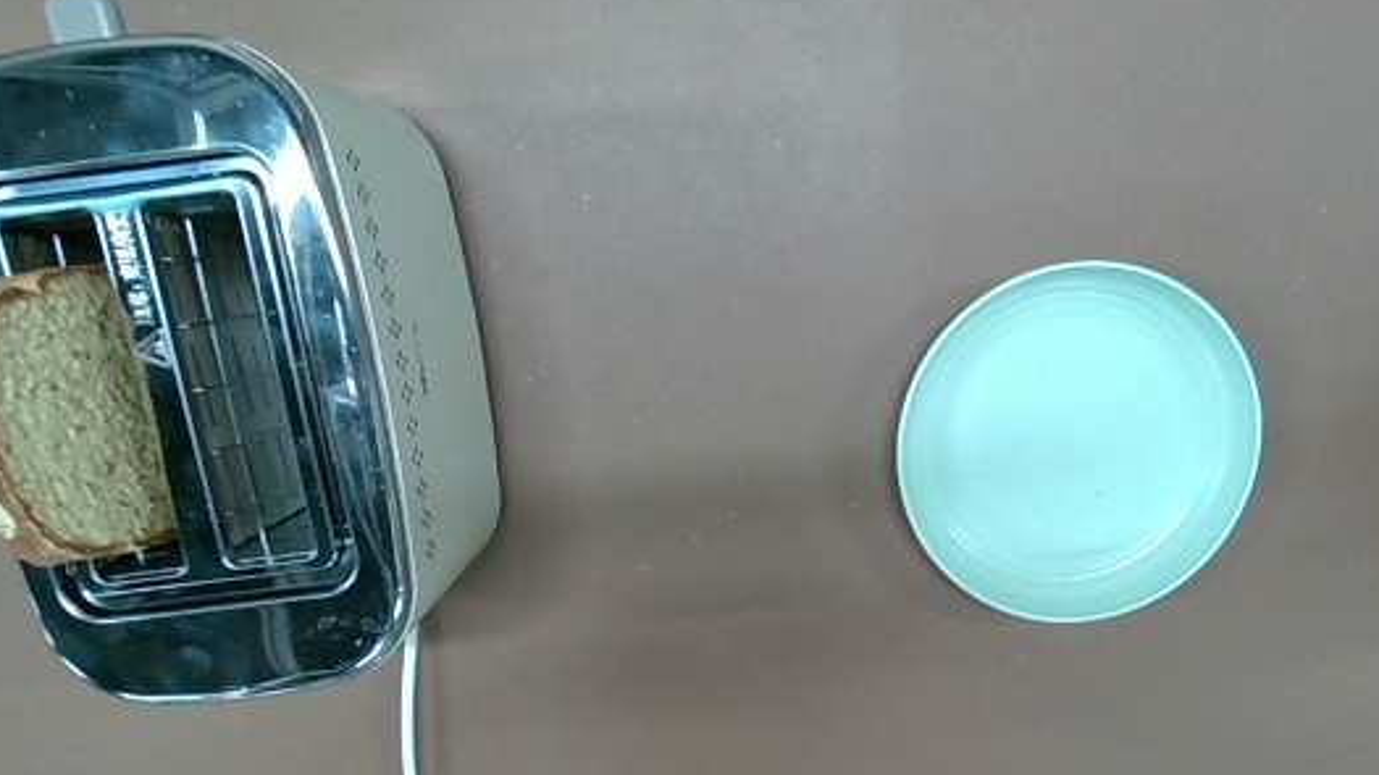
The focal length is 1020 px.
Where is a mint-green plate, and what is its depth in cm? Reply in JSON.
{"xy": [1080, 440], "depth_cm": 56.8}
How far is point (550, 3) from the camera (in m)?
0.517
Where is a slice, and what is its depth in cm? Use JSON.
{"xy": [40, 405], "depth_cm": 35.2}
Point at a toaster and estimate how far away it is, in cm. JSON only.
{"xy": [269, 221], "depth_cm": 36.2}
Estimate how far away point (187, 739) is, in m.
0.605
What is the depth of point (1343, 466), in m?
0.578
